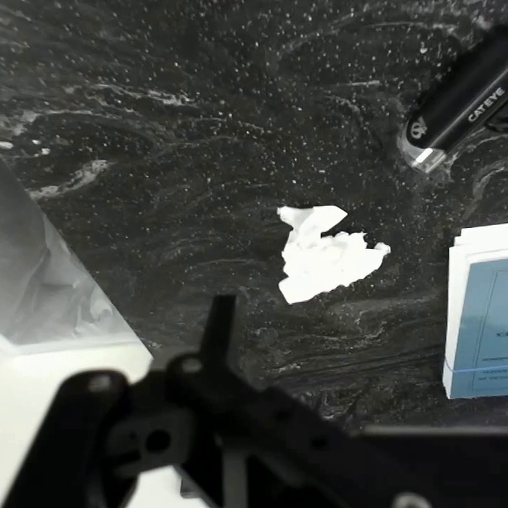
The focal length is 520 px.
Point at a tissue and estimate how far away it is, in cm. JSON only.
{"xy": [329, 262], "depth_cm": 40.6}
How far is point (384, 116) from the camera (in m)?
0.30
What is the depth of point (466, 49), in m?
0.27
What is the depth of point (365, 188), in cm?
34.7
